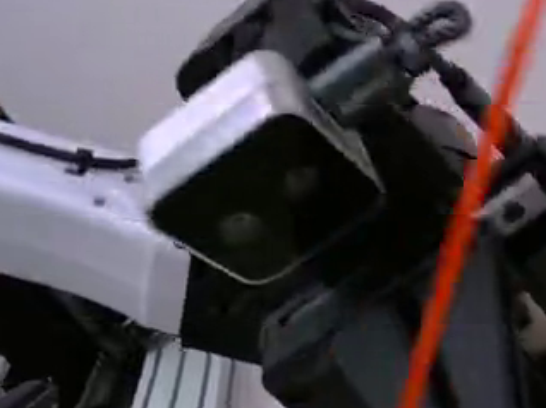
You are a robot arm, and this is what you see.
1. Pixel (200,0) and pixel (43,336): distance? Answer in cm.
about 174.8 cm
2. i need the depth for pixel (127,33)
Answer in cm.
about 80.7 cm
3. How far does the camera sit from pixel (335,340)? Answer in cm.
about 16.8 cm
